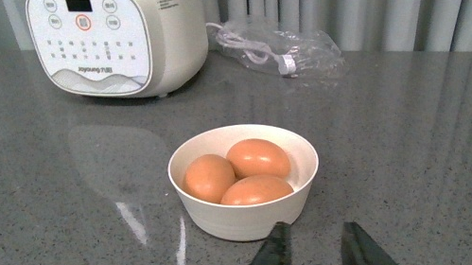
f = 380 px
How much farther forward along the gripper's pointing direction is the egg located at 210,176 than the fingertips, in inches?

About 6.5 inches.

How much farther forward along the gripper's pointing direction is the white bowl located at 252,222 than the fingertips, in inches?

About 5.0 inches.

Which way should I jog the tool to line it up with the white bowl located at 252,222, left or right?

Left.

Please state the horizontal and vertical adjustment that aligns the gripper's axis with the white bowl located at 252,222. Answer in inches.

1.0 inches left, then 4.2 inches down.

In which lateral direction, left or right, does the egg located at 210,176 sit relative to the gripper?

Left.

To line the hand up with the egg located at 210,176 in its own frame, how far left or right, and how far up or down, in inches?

2.3 inches left, then 3.7 inches down.

